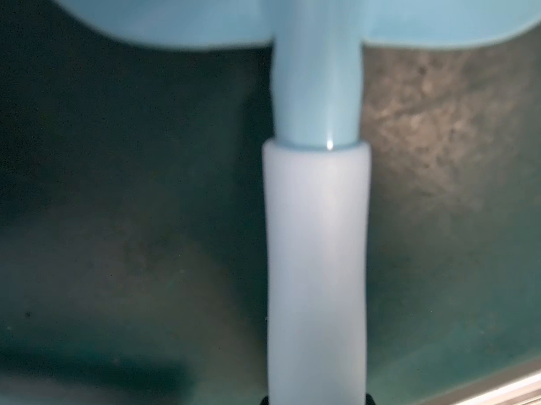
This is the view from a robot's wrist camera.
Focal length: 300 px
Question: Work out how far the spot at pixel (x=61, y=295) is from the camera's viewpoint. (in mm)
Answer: about 88 millimetres

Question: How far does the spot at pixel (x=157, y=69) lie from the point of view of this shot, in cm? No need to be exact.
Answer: about 6 centimetres

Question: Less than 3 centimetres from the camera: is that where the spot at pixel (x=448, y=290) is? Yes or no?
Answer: no

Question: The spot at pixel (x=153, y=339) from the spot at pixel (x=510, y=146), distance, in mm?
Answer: about 107 millimetres

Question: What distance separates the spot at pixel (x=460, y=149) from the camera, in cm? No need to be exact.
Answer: about 6 centimetres

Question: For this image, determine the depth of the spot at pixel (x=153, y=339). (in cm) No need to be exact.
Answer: about 10 centimetres

